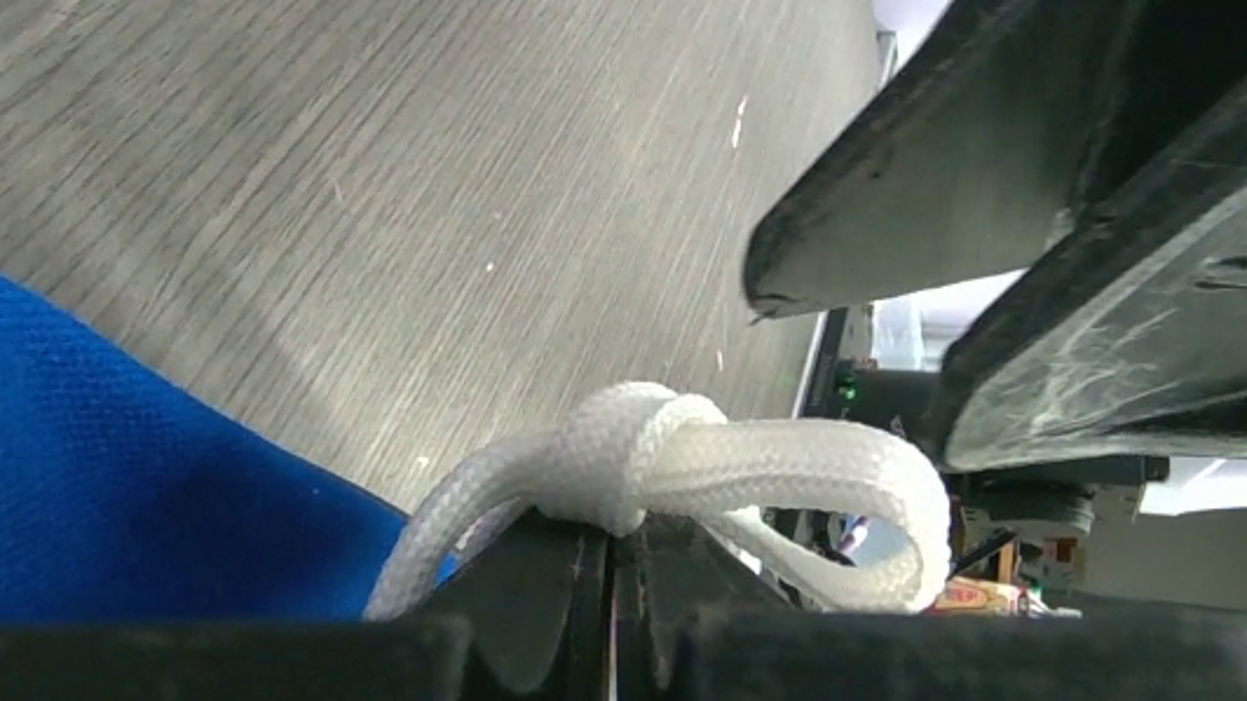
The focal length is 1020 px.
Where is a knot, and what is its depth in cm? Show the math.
Position in the image: (622, 423)
Edges: (563, 520), (670, 389)
Size in the image = √((670 - 563)² + (520 - 389)²) = 169 px
Physical size ≈ 1.7 cm
Distance = focal length · physical size / size in the image = 1020 · 1.7 / 169 = 10.3 cm
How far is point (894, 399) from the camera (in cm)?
49.1
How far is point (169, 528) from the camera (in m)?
0.10
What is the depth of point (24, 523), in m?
0.08
